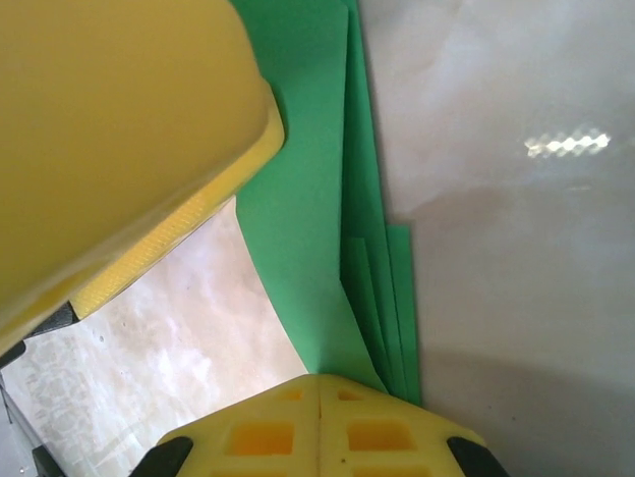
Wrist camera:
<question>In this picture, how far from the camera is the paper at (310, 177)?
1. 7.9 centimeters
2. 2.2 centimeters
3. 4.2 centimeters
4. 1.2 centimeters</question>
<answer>1</answer>
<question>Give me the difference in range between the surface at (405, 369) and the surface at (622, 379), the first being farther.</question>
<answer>2.2 centimeters</answer>
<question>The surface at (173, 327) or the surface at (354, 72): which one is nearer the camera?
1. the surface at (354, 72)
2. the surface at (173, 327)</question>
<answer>1</answer>
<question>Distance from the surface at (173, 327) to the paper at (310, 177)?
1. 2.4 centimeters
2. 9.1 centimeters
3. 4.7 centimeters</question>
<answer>2</answer>
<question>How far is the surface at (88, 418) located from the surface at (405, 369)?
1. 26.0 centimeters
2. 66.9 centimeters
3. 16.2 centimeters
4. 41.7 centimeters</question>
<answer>1</answer>
